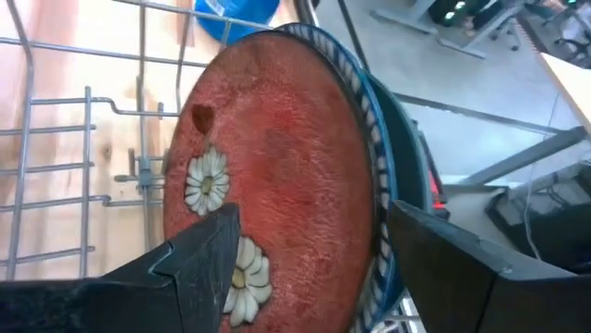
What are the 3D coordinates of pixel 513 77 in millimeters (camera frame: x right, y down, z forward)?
(2351, -924, 3192)

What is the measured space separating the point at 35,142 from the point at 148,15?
219 millimetres

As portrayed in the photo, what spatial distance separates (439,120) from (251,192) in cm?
225.8

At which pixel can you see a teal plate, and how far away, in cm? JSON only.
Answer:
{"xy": [398, 147], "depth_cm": 14.3}

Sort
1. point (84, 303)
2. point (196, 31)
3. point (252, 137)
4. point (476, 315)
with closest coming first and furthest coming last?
point (84, 303)
point (476, 315)
point (252, 137)
point (196, 31)

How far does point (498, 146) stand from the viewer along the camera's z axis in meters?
2.36

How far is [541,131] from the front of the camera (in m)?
2.84

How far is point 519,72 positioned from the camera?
3.33 meters

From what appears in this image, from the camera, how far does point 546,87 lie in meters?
3.47

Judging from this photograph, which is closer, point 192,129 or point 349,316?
point 349,316

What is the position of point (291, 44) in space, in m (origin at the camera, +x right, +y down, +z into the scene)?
(-0.002, -0.071, 0.180)

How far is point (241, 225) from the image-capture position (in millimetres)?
213

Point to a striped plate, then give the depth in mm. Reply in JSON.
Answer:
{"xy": [367, 110], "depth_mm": 134}

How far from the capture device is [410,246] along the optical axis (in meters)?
0.09

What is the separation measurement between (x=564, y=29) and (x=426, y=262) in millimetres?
5071

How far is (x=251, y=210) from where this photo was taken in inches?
8.17

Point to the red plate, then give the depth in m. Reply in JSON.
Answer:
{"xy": [276, 176], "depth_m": 0.195}

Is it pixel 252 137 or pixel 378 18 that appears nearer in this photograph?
pixel 252 137

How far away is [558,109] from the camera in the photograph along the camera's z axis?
3241 millimetres

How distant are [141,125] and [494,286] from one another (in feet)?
1.06
